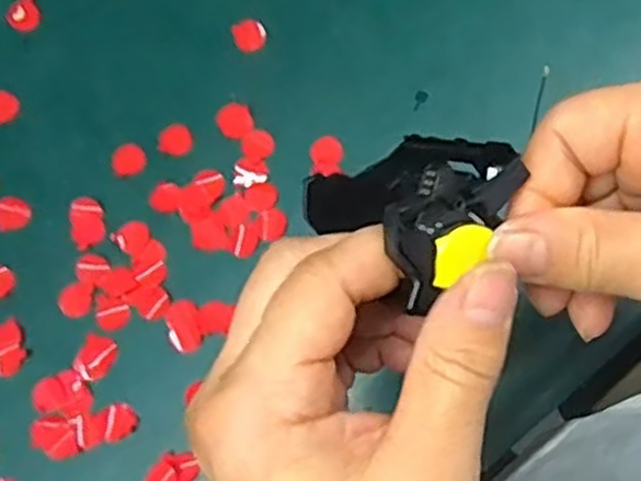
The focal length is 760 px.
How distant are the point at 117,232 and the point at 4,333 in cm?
7.1

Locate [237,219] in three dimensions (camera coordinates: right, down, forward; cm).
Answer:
(-3.9, -1.1, 39.7)

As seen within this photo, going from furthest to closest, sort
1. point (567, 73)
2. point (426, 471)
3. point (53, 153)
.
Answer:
point (53, 153), point (567, 73), point (426, 471)

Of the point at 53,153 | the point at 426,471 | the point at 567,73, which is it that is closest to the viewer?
the point at 426,471

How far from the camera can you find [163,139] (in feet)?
1.363

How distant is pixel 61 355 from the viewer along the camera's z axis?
1.322ft

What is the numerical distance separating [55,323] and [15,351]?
0.023 m

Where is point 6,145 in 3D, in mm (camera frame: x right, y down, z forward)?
(-157, -50, 434)

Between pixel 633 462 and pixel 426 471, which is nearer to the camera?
pixel 426 471

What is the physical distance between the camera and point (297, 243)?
0.221m

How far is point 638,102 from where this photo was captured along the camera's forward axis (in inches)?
7.66

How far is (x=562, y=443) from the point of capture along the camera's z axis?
480 millimetres

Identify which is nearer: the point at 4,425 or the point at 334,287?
the point at 334,287

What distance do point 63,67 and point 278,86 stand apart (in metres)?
0.114

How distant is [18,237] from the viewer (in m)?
0.421

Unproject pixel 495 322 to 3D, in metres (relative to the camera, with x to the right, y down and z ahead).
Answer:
(0.045, 0.021, 0.192)

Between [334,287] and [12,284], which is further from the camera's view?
[12,284]

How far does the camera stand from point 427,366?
193mm

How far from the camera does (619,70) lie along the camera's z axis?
372mm

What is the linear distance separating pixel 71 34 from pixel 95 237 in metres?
0.113

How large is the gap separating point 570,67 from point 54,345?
0.291 metres

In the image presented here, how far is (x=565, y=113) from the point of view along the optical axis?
0.205m

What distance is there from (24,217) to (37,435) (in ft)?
0.354
